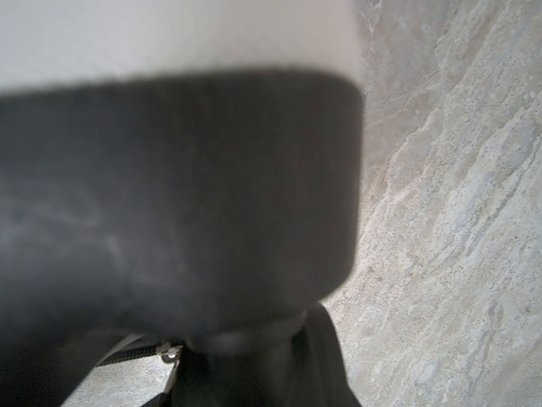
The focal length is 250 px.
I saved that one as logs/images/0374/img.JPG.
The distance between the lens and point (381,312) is 25.4 cm.
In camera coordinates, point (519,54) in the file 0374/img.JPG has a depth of 27.7 cm.
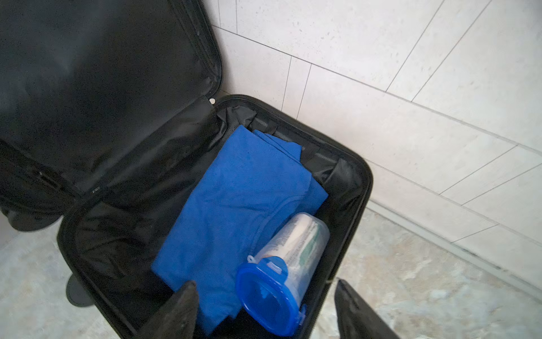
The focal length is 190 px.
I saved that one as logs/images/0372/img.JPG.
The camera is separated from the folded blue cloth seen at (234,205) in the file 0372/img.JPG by 30.0 cm.
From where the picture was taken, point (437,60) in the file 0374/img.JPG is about 26.2 cm away.
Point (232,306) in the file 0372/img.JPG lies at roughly 25.1 cm from the camera.
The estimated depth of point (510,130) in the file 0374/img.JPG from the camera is 27.6 cm.
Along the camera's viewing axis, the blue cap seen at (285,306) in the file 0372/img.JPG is 20.9 cm out.
